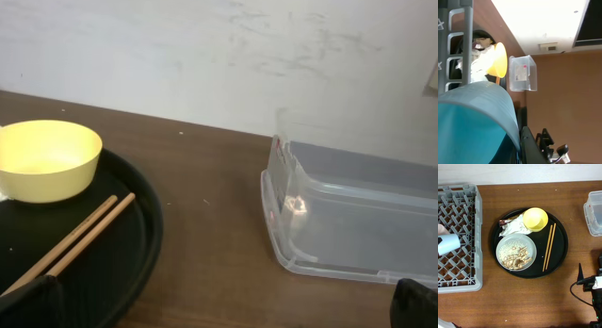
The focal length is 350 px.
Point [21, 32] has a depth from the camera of 56.4 cm.
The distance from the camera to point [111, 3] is 53.7 cm.
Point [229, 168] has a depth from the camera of 50.7 cm.
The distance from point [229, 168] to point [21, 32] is 40.4 cm.
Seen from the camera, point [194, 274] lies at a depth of 31.9 cm.
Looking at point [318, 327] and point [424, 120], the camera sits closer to point [318, 327].
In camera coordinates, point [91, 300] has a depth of 27.2 cm.
